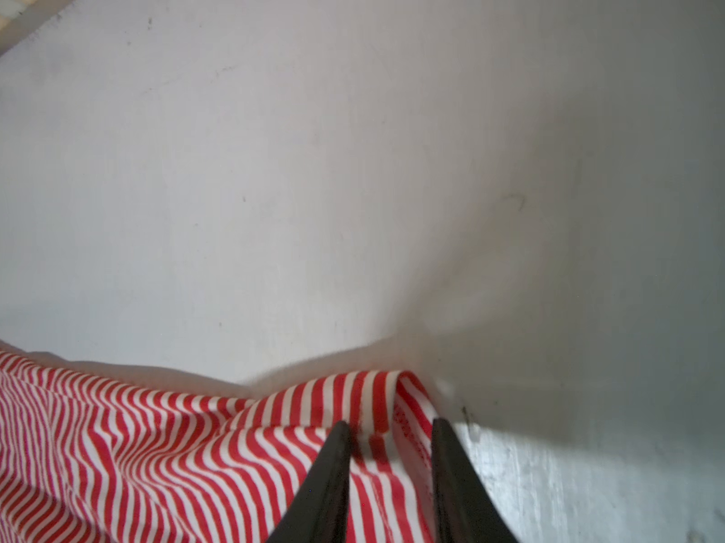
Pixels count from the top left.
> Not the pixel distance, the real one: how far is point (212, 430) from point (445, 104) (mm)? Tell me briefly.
Going straight from point (212, 430) to point (445, 104) covers 152 mm.
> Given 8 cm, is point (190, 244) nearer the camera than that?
No.
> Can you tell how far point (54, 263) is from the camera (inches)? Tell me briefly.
Point (54, 263) lies at roughly 7.5 in from the camera.
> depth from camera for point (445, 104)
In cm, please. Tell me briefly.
In this image, the depth of point (445, 104) is roughly 8.5 cm.
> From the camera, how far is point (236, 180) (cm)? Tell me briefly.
Seen from the camera, point (236, 180) lies at a depth of 12.4 cm.
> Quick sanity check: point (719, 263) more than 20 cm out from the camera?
No.
